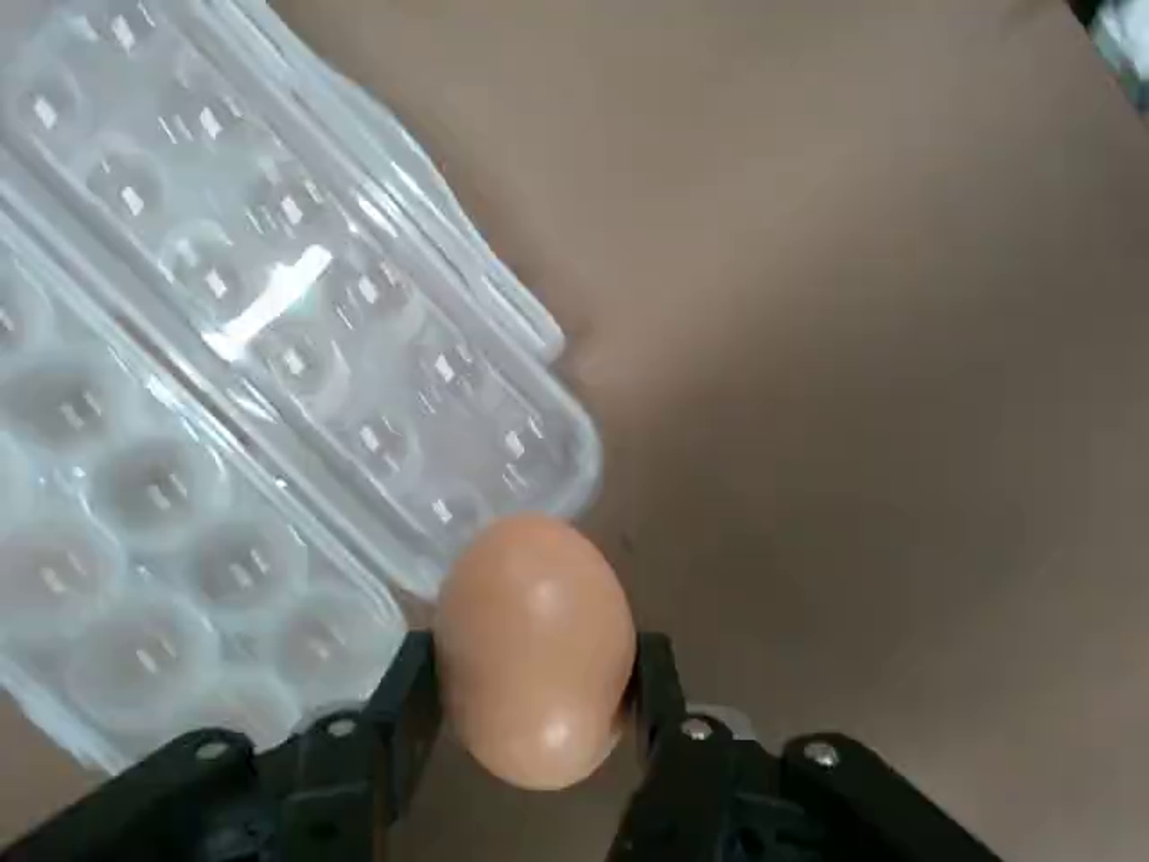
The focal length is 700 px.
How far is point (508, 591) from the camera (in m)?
0.138
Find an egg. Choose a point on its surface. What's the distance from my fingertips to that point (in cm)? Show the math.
Where the fingertips would meet: at (540, 667), depth ≈ 15.6 cm
Egg: at (532, 615), depth ≈ 13.6 cm
Ahead = object depth - fingertip depth = 13.6 - 15.6 = -2.0 cm
Right of the fingertips ≈ -0.1 cm
Down from the fingertips ≈ -1.7 cm
Total distance = √(ahead² + right² + down²) = √((-2.0)² + (-0.1)² + (-1.7)²) = 2.6 cm
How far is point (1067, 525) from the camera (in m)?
0.334
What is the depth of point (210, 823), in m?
0.095
